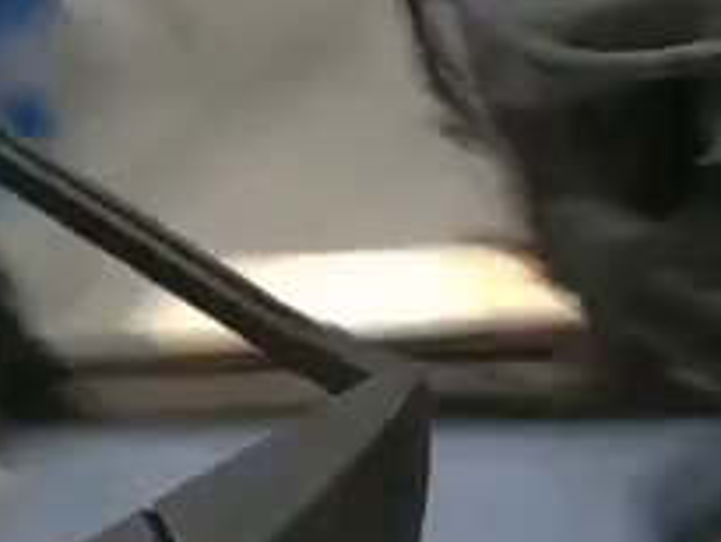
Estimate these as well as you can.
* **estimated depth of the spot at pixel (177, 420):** 27.2 in
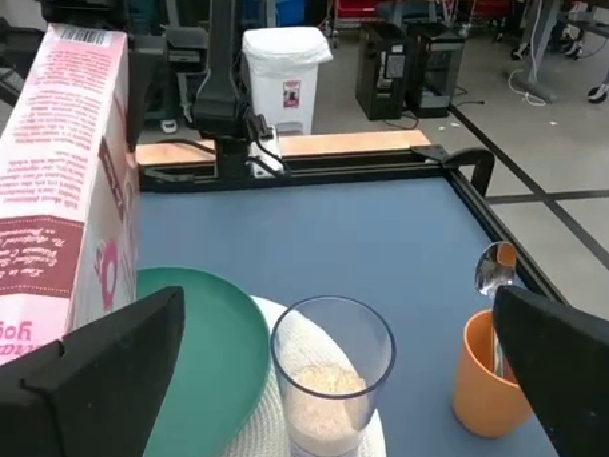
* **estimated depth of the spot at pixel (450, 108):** 122.1 in
